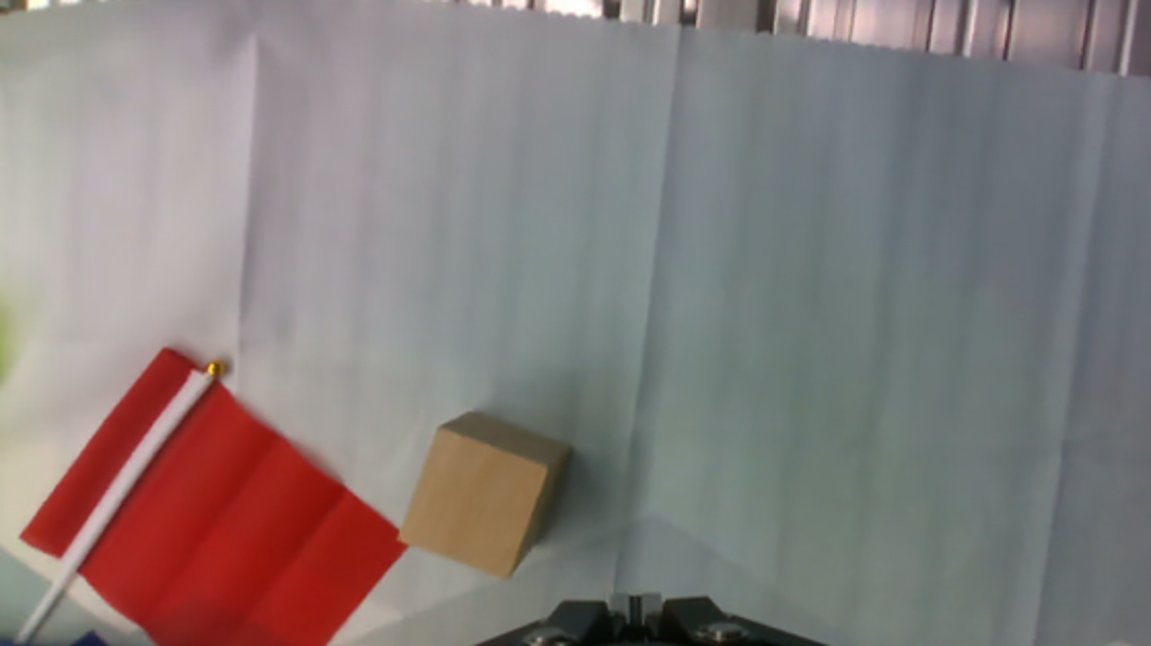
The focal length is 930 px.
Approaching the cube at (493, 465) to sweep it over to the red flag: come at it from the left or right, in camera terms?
Right

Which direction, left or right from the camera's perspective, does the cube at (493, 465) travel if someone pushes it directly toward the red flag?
Left

